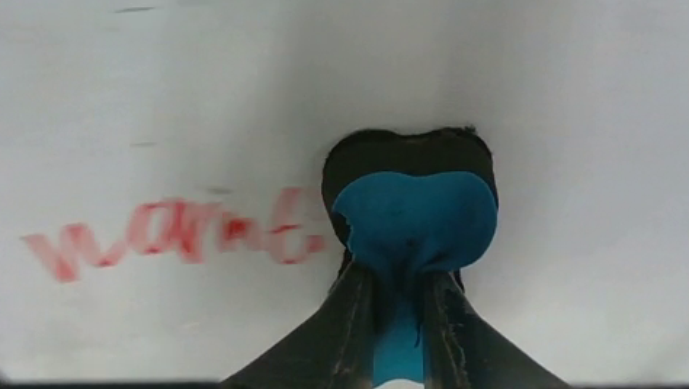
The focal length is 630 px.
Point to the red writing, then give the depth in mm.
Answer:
[172, 234], 157 mm

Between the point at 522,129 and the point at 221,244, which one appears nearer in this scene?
the point at 522,129

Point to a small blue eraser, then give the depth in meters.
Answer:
[412,221], 0.126 meters

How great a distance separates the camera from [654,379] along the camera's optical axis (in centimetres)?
22.6

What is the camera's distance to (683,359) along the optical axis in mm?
215

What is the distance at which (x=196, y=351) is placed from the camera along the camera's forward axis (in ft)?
0.632

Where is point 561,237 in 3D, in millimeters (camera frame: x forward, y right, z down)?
(161, 57, 11)

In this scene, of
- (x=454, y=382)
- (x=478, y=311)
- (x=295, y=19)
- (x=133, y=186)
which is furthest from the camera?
(x=478, y=311)

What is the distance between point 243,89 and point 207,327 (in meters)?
0.084

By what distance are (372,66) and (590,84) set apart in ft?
0.149

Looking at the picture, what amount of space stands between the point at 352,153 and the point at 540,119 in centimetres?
4.1

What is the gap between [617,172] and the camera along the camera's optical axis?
0.144m

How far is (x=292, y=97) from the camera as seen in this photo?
0.421 ft

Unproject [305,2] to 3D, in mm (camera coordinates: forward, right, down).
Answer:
(113, -7, -34)

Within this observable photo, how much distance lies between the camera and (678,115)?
0.132 m

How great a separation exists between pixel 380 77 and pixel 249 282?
0.236 feet

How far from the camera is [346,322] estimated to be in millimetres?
104

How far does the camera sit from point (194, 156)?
0.455 feet

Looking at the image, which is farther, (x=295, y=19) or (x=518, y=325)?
(x=518, y=325)
